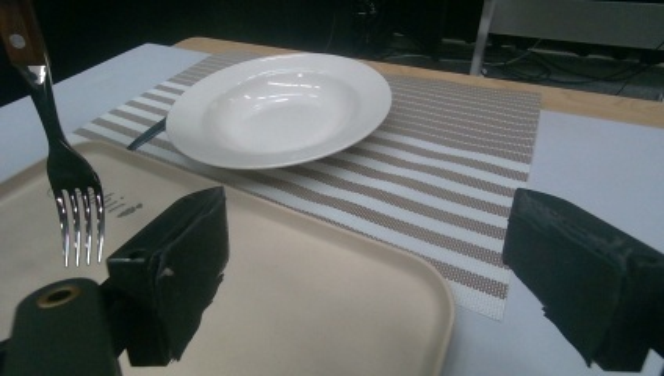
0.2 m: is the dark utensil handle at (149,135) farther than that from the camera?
yes

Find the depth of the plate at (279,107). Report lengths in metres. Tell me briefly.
Looks like 0.371 m.

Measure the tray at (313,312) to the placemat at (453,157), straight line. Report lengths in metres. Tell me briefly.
roughly 0.182 m

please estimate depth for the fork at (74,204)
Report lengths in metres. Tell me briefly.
About 0.186 m from the camera.

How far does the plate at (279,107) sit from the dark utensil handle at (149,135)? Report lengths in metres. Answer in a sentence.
They're about 0.141 m apart.

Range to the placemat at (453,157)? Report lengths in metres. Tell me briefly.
0.297 m, roughly.

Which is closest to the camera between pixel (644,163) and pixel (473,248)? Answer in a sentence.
Pixel (473,248) is closer.

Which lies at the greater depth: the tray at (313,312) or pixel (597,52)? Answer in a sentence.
I think pixel (597,52).

